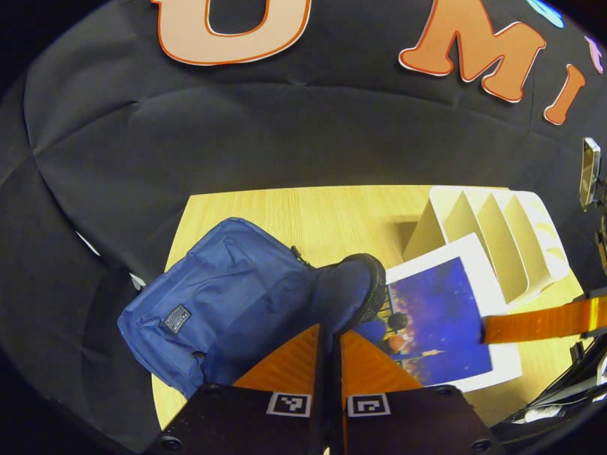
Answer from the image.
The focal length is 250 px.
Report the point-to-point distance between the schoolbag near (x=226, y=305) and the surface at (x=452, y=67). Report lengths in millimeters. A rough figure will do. About 620 mm, straight-line.
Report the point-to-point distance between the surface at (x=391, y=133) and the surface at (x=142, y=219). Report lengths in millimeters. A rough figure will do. About 682 mm, straight-line.
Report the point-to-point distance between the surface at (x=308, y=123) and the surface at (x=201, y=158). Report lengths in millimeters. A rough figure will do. About 266 mm, straight-line.
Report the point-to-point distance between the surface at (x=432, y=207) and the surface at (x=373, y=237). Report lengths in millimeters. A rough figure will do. About 187 mm, straight-line.
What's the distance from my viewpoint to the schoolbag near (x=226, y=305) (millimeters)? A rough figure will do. Around 330 mm.
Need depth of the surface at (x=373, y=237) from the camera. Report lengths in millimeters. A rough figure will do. The depth is 529 mm.
